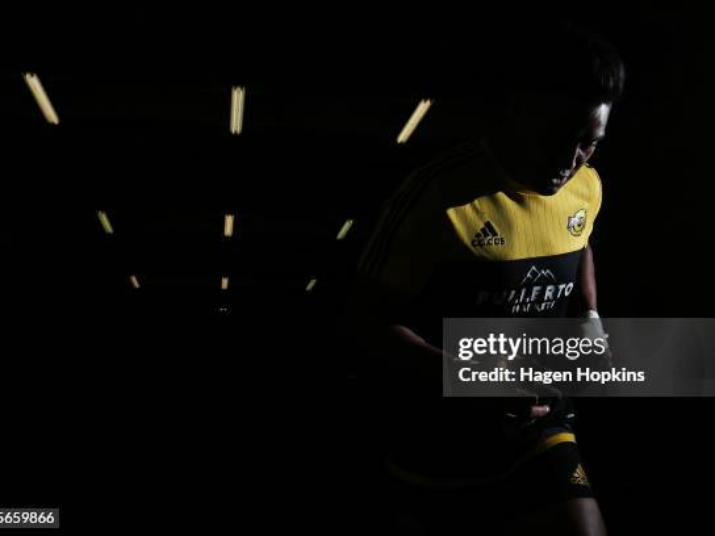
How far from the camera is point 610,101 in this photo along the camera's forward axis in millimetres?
1834

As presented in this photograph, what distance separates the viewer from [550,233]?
6.96 ft

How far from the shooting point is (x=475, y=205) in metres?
2.02

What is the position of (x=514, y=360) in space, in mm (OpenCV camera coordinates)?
(387, 228, 1987)

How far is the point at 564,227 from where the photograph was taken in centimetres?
216

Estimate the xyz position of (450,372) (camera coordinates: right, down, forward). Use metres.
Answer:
(0.22, 0.25, 1.91)

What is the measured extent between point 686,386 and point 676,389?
0.10m

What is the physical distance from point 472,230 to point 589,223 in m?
0.47

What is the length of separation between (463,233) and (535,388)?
41 centimetres

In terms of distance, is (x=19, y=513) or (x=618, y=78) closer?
(x=618, y=78)

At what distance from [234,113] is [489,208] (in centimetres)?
609

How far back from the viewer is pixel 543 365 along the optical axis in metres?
2.11

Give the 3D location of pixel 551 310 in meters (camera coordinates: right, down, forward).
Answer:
(0.51, 0.11, 2.12)

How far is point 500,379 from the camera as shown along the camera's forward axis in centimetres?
192

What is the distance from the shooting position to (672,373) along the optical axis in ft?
20.1

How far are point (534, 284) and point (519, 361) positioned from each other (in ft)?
0.70

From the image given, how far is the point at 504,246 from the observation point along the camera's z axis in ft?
6.65

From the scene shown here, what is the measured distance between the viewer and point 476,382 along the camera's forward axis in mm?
1907

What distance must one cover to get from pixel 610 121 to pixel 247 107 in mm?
3573
